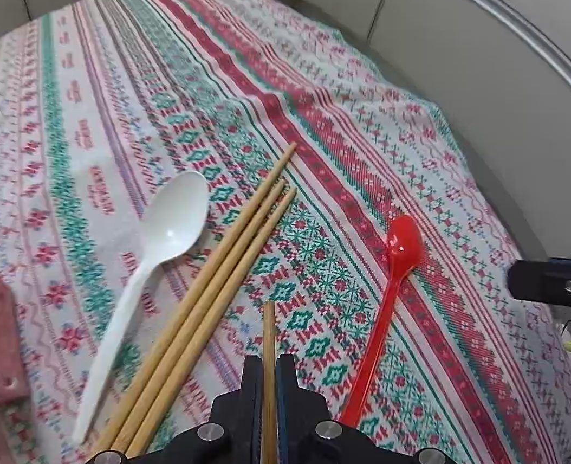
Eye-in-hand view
[INFO] viewer distance to pixel column 365, row 131: 25.8 cm
[INFO] camera-nearest of the red plastic spoon located at column 394, row 273 and the patterned tablecloth located at column 107, row 94: the red plastic spoon
[INFO] the white plastic spoon located at column 167, row 235 z distance from camera: 17.6 cm
[INFO] depth to pixel column 173, row 356: 15.0 cm
[INFO] depth reading for pixel column 330, row 317: 18.0 cm
